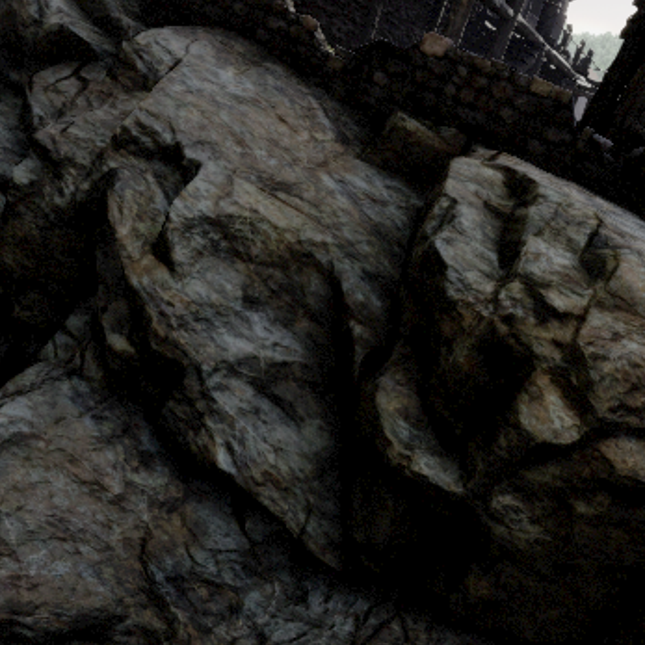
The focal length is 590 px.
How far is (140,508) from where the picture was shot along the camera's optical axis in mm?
5043

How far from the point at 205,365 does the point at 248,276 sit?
1.03 metres

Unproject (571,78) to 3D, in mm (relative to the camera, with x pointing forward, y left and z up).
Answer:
(19778, -8077, 7703)

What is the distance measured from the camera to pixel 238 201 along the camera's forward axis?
6.09 meters

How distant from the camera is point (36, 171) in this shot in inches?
280

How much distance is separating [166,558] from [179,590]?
0.92 feet

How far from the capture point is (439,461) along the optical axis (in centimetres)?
415

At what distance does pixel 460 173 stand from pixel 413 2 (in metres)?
12.1

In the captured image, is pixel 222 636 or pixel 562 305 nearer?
pixel 562 305

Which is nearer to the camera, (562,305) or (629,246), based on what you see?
(562,305)

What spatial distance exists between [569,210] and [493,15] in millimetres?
16858

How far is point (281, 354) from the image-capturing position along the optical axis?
18.4 feet

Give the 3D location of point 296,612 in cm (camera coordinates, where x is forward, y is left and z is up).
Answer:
(458, 21, -236)

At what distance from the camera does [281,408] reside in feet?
17.7

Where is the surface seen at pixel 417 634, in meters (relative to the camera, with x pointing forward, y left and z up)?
(4.29, -0.74, -2.42)

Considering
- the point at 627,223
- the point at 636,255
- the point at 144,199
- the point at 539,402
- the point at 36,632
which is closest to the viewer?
the point at 539,402

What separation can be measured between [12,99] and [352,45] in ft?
28.4

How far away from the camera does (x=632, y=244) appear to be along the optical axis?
168 inches

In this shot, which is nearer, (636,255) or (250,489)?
(636,255)

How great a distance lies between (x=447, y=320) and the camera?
4.31 meters

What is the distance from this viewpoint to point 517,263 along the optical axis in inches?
167

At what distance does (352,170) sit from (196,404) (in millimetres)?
3151

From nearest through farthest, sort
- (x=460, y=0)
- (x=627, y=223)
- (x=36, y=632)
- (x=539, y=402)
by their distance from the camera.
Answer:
(x=539, y=402), (x=36, y=632), (x=627, y=223), (x=460, y=0)
